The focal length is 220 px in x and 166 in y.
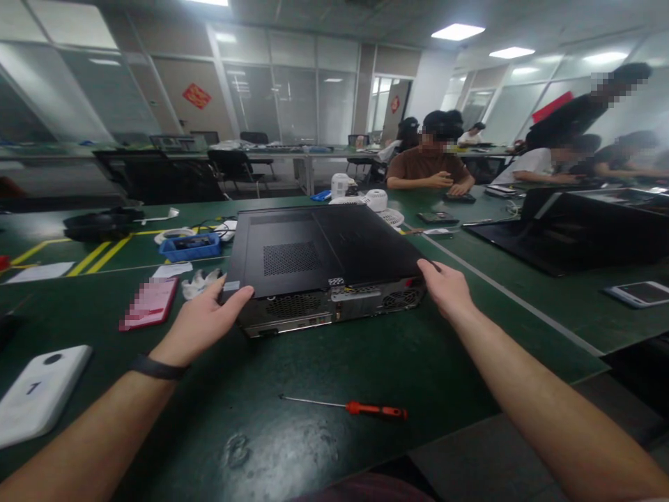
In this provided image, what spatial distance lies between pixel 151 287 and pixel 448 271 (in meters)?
0.645

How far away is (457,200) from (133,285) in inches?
57.30

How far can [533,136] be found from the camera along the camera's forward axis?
1.847 metres

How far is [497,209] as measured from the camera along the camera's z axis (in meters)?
1.106

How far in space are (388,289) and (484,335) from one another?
162 mm

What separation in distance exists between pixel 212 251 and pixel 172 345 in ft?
1.508

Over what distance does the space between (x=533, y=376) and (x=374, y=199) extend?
0.724m

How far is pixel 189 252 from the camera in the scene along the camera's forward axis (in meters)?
0.632

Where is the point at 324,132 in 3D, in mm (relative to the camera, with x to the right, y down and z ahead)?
(-294, -4906, 6910)

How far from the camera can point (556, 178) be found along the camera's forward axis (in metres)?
1.585

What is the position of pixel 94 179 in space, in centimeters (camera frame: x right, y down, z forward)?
(-221.5, -87.3, 209.3)

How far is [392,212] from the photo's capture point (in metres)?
0.856

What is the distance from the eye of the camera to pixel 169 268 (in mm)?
615

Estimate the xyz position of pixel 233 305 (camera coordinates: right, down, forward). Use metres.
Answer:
(-0.135, 0.097, 0.299)

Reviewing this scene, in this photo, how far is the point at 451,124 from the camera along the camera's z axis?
1187 millimetres

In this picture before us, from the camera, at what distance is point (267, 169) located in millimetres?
4372

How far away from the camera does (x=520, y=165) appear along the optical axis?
5.451ft
